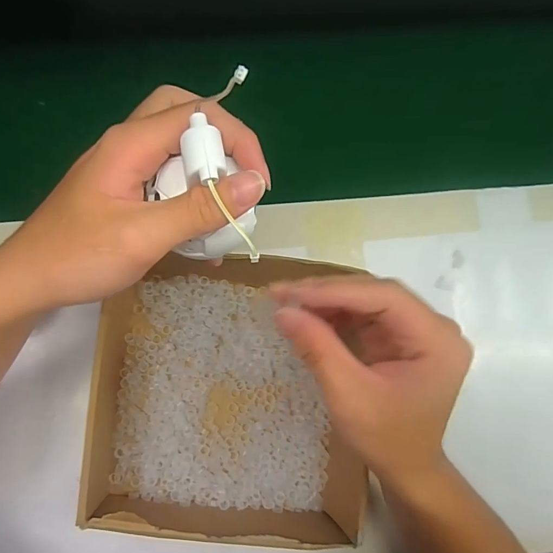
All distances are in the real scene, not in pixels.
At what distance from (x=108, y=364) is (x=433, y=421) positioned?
0.739 feet

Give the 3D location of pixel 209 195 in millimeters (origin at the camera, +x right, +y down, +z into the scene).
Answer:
(-31, -34, 175)

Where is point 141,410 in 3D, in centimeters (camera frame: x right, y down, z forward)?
(-11.7, 11.6, 31.2)

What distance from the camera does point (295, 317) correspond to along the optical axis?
201mm

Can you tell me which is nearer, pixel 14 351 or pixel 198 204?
pixel 198 204

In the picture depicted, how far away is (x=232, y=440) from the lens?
323 mm

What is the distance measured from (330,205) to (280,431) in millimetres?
210

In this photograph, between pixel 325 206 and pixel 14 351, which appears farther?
pixel 325 206

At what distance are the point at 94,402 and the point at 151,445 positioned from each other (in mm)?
81

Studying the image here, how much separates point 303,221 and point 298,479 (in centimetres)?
23.1

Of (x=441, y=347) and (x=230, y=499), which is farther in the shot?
(x=230, y=499)

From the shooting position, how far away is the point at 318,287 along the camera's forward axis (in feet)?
0.659

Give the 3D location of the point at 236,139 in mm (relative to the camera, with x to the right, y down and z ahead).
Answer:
(-20, -60, 188)

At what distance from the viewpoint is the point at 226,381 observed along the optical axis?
333mm

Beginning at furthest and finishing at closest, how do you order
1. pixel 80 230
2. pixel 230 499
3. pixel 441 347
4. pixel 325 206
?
pixel 325 206
pixel 230 499
pixel 441 347
pixel 80 230

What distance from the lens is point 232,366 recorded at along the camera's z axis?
0.334m

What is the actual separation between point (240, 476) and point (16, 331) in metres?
0.216

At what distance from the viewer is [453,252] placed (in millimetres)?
406

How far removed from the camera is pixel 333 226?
1.270 feet

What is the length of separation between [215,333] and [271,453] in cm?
11.5

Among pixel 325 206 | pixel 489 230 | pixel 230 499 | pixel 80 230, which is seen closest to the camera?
pixel 80 230

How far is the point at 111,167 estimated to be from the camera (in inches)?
6.79

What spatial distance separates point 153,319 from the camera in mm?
330
